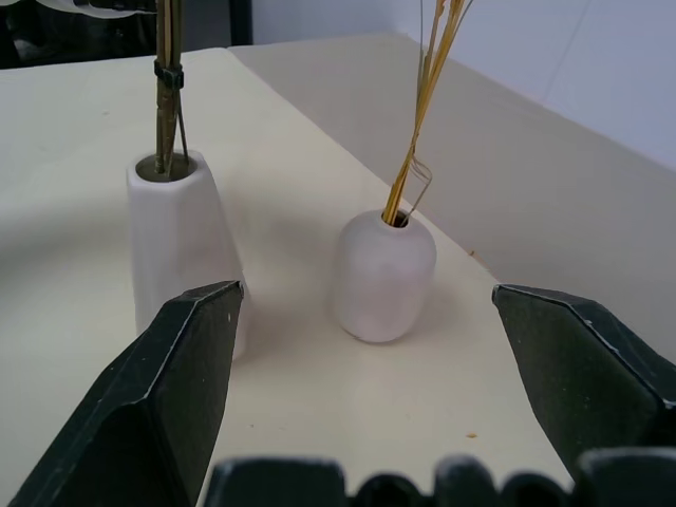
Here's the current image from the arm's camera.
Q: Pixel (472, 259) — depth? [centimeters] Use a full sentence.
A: Pixel (472, 259) has a depth from the camera of 41.5 cm.
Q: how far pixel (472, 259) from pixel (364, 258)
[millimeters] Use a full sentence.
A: distance from pixel (472, 259) to pixel (364, 258) is roughly 182 mm
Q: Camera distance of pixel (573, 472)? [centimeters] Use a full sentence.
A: In this image, the depth of pixel (573, 472) is roughly 7.3 cm.
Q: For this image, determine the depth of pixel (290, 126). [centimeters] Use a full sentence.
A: In camera coordinates, pixel (290, 126) has a depth of 56.9 cm.
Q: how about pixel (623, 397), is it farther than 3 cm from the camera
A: Yep.
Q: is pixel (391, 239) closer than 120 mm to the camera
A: Nope.
